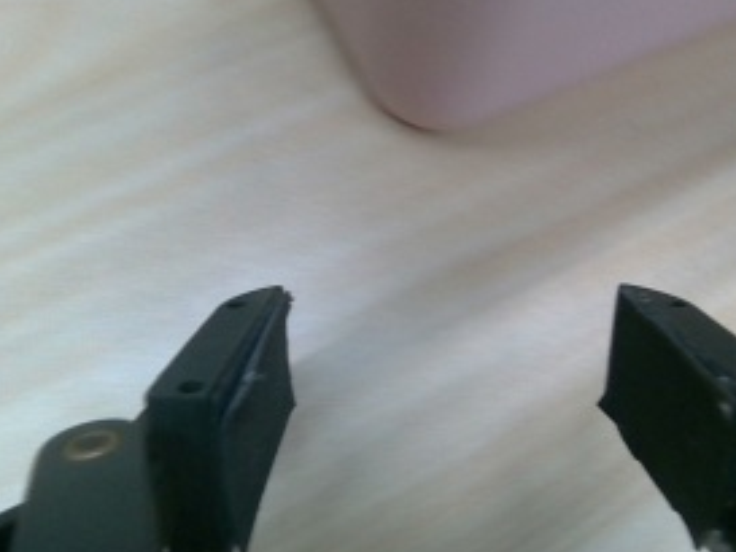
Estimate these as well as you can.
[INFO] estimated depth of the point at column 122, row 168 (centimeters): 14.6
[INFO] camera depth of the point at column 659, row 413 (centimeters): 8.3
[INFO] the point at column 257, row 95 camera distance (centimeters): 15.4
[INFO] depth of the point at column 470, row 494 (centimeters): 12.9
[INFO] the point at column 31, row 235 distance from lens (centimeters): 14.0
[INFO] real distance the point at column 122, row 168 to the point at column 470, row 494 (centimeters): 11.3
